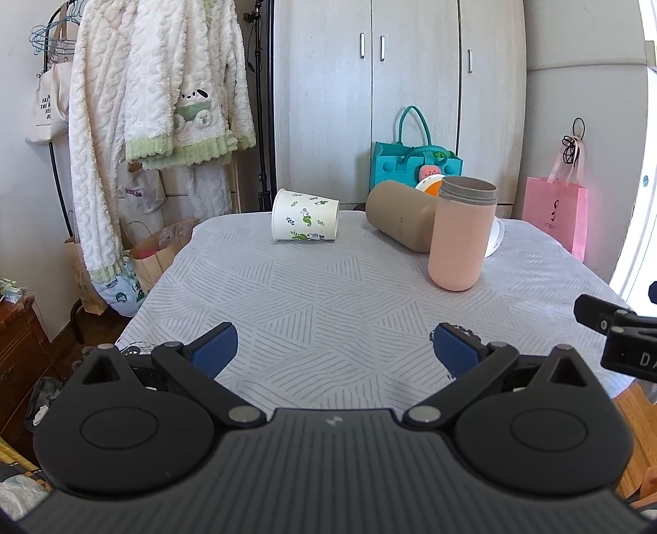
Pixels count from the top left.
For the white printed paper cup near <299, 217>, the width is 58 mm.
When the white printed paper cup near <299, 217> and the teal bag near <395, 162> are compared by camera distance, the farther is the teal bag.
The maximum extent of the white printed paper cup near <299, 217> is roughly 81 mm.
